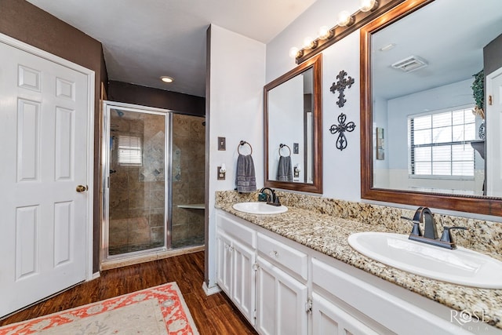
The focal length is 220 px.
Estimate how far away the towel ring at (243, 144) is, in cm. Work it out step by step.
Edges: (237, 147), (252, 147)
Real size ≈ 14.2 cm
Apparent size = 252 - 237 = 15 px
Depth = focal length × real size / apparent size = 220 × 14.2 / 15 = 208.3 cm
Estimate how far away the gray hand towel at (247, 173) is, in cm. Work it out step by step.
Edges: (246, 154), (246, 193)
Real size ≈ 35.7 cm
Apparent size = 193 - 154 = 39 px
Depth = focal length × real size / apparent size = 220 × 35.7 / 39 = 201.4 cm
